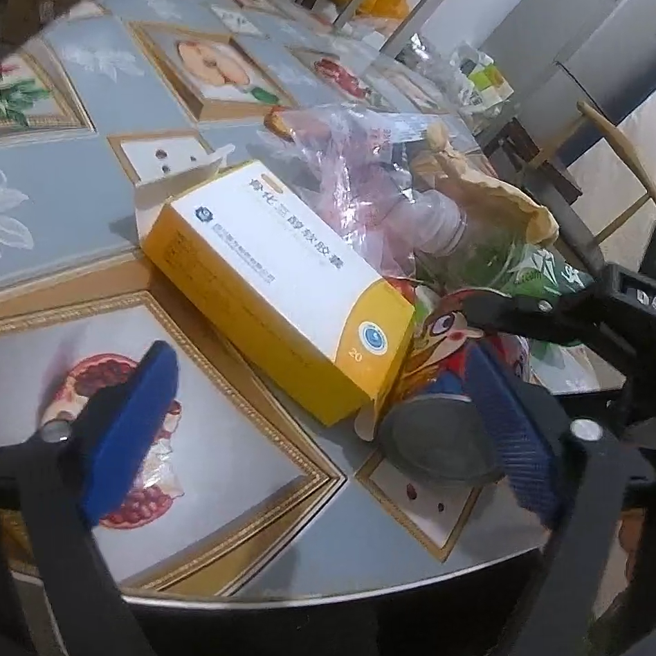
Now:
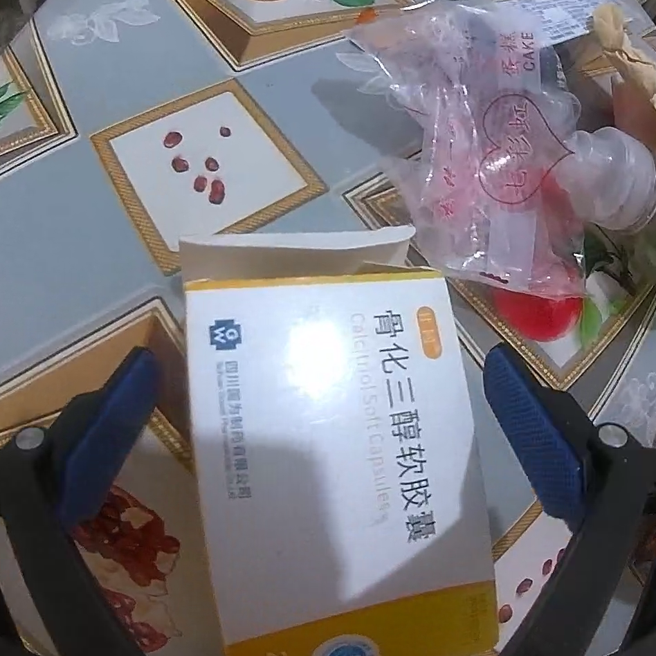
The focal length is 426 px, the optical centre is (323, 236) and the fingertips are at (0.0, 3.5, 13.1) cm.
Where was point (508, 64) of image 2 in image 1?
[373, 146]
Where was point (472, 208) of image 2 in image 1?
[347, 223]
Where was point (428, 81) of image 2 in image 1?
[325, 150]
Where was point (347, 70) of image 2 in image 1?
[264, 142]
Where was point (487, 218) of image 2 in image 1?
[355, 231]
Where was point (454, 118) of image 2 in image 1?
[338, 174]
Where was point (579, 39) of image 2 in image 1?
[416, 143]
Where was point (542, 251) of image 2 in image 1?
[386, 257]
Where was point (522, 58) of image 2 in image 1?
[383, 144]
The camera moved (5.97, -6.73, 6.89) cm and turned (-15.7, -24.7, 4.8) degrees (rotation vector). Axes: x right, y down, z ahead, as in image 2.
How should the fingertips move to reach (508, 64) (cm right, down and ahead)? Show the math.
Match in image 1: (373, 146)
Lens distortion: too large to triangulate
Depth by eye ≈ 14.3 cm
Right of the camera ≈ 7.1 cm
Down from the camera ≈ -6.6 cm
Offset = (right, down, depth) - fingertips = (7.1, -6.6, 14.3) - (0.0, 3.5, 13.1) = (7.1, -10.1, 1.2) cm
Between the fingers? no
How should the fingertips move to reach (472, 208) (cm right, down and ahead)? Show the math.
Match in image 1: (347, 223)
Lens distortion: small
Without the rotation = (347, 223) rotated by (15.7, 24.7, -4.8) degrees = (550, 79)
Shift in y = 79 - 208 = -129 px
Pixels from centre = 79 - 236 = -157 px
Depth = (focal length · move down - pixels from centre · move ahead) / shift = (426 · (-6.73) - (-157) · 6.89) / (-129) = (-2866.98 - (-1081.73)) / (-129) = -1785.25 / (-129) = 13.8 cm
Right of the camera ≈ 5.1 cm
Down from the camera ≈ -0.9 cm
Offset = (right, down, depth) - fingertips = (5.1, -0.9, 13.8) - (0.0, 3.5, 13.1) = (5.1, -4.4, 0.7) cm
Between the fingers? no
